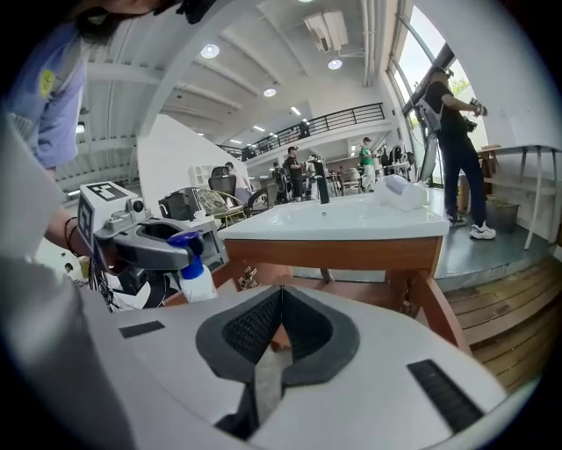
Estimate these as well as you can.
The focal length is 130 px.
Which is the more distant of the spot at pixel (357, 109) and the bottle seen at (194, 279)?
The spot at pixel (357, 109) is further away.

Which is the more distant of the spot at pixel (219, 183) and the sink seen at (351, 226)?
The spot at pixel (219, 183) is further away.

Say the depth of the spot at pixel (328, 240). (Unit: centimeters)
About 25.9 cm.

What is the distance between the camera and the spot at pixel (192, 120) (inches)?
Roughly 209.9 in from the viewpoint.

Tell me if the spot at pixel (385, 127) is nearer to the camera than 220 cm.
no

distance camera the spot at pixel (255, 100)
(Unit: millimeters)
Around 5623 mm.

